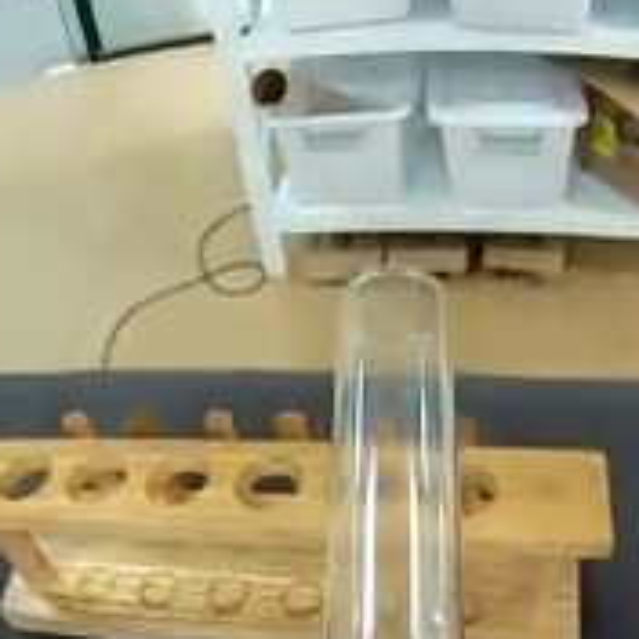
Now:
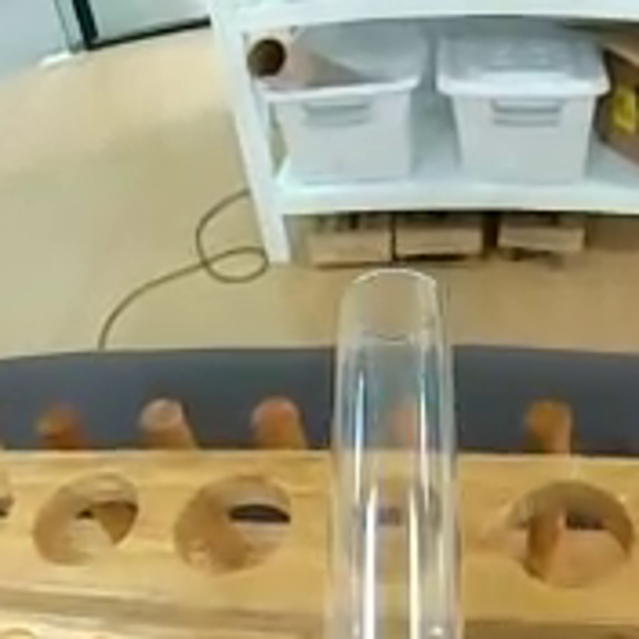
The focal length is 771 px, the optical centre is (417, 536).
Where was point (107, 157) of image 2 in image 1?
[112, 170]
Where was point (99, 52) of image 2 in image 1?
[104, 64]
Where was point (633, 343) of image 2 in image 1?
[606, 359]
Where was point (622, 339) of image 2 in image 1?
[596, 355]
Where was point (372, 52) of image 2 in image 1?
[367, 81]
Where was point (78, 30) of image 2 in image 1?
[82, 41]
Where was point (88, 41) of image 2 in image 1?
[93, 53]
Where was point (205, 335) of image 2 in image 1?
[205, 345]
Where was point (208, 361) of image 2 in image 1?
[232, 379]
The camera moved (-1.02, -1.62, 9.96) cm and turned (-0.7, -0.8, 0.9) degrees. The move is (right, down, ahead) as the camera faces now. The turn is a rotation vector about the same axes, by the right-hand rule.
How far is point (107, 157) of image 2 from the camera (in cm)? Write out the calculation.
Match in image 1: (112, 170)
Lens distortion: too large to triangulate
Depth: about 197.1 cm
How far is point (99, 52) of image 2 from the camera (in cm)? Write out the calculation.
Match in image 1: (104, 64)
Lens distortion: too large to triangulate
Depth: about 258.4 cm
